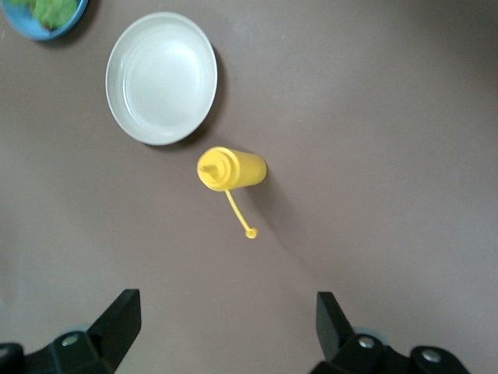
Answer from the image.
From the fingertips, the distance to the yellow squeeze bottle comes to 18.1 cm.
